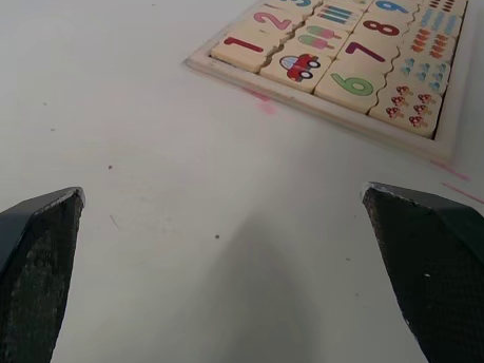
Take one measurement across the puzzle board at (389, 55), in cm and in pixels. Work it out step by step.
Actual span ≈ 12.9 cm
Endpoints: (254, 5), (465, 84)
Span in pixels = sqrt((465 - 254)^2 + (84 - 5)^2) = 225 px
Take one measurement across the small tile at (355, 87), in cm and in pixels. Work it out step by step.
Actual span ≈ 2.7 cm
Endpoints: (323, 76), (376, 95)
Span in pixels = sqrt((376 - 323)^2 + (95 - 76)^2) = 56 px
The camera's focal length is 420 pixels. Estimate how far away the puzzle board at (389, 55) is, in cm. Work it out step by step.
Distance from the camera = focal length * actual span / span in pixels = 420 * 12.9 / 225 = 24.1 cm
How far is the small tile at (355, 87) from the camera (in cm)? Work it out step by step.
Distance from the camera = focal length * actual span / span in pixels = 420 * 2.7 / 56 = 20.2 cm
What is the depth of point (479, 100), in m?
0.21
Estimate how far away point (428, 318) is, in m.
0.08
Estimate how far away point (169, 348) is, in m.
0.11
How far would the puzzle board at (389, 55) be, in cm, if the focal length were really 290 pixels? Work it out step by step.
Distance from the camera = focal length * actual span / span in pixels = 290 * 12.9 / 225 = 16.6 cm
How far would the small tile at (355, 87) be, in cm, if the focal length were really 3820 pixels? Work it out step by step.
Distance from the camera = focal length * actual span / span in pixels = 3820 * 2.7 / 56 = 184.2 cm
